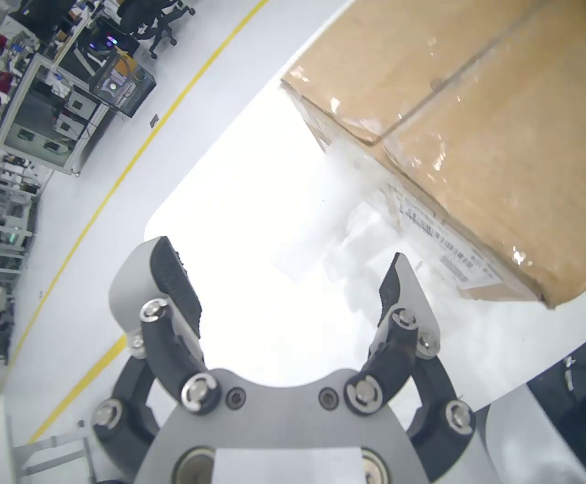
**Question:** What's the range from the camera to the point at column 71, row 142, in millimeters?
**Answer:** 2488

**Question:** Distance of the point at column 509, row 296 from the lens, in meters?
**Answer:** 0.123

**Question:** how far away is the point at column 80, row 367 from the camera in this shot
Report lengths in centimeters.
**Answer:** 172.2

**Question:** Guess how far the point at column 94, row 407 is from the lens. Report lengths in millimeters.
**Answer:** 1525

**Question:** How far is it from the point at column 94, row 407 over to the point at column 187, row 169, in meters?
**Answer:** 1.931

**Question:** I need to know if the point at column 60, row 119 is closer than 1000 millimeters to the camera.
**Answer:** no

